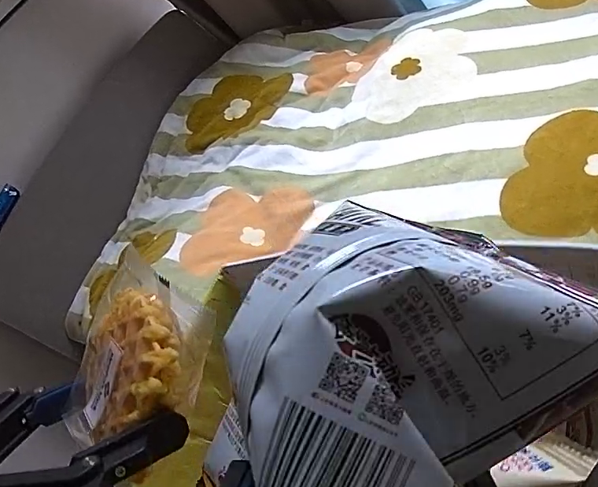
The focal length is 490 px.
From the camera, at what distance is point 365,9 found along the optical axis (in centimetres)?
134.2

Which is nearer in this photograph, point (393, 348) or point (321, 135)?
point (393, 348)

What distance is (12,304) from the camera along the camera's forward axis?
1031 mm

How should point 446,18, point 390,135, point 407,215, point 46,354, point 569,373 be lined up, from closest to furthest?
point 569,373 < point 407,215 < point 390,135 < point 446,18 < point 46,354

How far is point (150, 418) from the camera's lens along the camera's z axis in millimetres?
189

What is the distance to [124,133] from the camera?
1283mm

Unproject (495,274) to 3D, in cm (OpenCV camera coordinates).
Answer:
(3.7, 0.5, 8.8)

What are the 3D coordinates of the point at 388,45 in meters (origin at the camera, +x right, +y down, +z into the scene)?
(0.197, -0.484, 1.081)

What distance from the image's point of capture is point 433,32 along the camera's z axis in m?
0.963

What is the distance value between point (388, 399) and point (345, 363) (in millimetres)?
11

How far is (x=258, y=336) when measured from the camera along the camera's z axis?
10.8cm

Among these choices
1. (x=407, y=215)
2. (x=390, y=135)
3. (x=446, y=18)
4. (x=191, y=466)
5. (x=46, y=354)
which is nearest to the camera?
(x=191, y=466)

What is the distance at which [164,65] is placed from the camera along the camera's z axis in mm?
1377

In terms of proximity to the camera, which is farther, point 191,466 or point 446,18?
point 446,18

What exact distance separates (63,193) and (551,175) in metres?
1.109

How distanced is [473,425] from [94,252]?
1.238 metres

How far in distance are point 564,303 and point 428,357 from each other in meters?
0.028

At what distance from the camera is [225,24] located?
1447mm

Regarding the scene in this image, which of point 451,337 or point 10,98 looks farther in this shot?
point 10,98

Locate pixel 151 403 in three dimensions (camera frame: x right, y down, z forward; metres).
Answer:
(-0.064, 0.064, 0.190)

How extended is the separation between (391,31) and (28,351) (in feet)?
4.033

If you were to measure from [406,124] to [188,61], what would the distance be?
0.848 m

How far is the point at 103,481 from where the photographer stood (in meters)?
0.163
